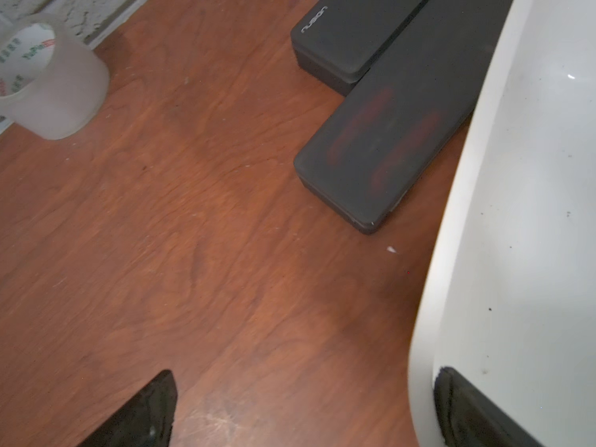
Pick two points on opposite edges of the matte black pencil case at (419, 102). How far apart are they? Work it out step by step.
True size ≈ 7.1 cm
Edges: (374, 64), (454, 131)
Apparent size = √((454 - 374)² + (131 - 64)²) = 104 px
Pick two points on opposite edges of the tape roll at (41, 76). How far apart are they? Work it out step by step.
True size ≈ 9.0 cm
Edges: (8, 117), (79, 42)
Apparent size = √((79 - 8)² + (117 - 42)²) = 103 px
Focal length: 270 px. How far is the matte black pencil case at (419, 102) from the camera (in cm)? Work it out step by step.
Depth = focal length × true size / apparent size = 270 × 7.1 / 104 = 18.4 cm
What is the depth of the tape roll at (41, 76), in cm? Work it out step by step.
Depth = focal length × true size / apparent size = 270 × 9.0 / 103 = 23.6 cm
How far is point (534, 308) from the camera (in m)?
0.150
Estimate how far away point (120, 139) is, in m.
0.248
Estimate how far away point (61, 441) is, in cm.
18.8
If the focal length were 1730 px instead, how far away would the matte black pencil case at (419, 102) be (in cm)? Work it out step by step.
Depth = focal length × true size / apparent size = 1730 × 7.1 / 104 = 118.1 cm
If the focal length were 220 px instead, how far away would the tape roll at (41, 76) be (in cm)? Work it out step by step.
Depth = focal length × true size / apparent size = 220 × 9.0 / 103 = 19.2 cm
